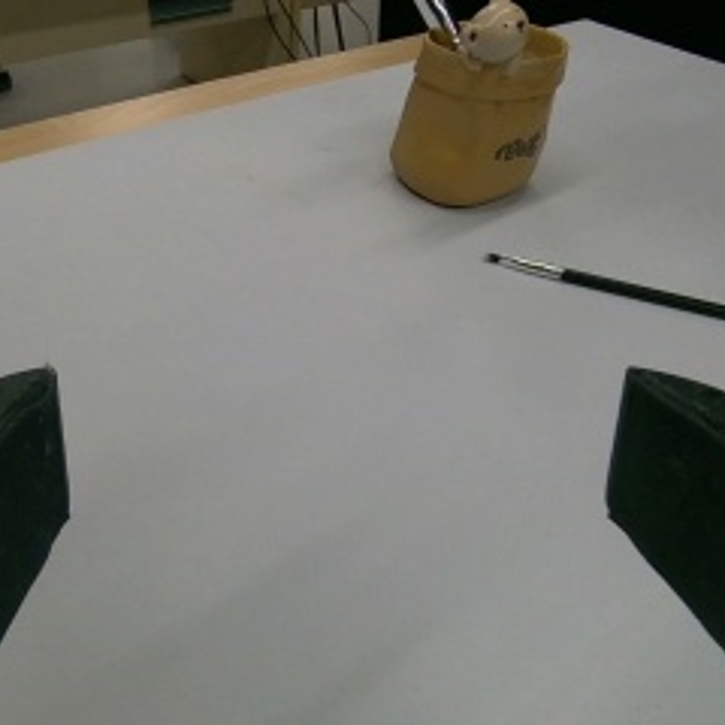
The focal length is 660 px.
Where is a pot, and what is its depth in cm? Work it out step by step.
Position in the image: (481, 128)
Opposite edges: (410, 92), (549, 133)
Size in pixels = √((549 - 410)² + (133 - 92)²) = 145 px
Real size ≈ 7.9 cm
Distance from the camera = focal length × real size / size in pixels = 660 × 7.9 / 145 = 36.0 cm
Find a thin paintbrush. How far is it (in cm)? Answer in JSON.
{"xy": [672, 300], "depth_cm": 30.4}
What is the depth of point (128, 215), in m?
0.36
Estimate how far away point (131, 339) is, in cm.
28.3
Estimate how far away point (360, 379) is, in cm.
26.8
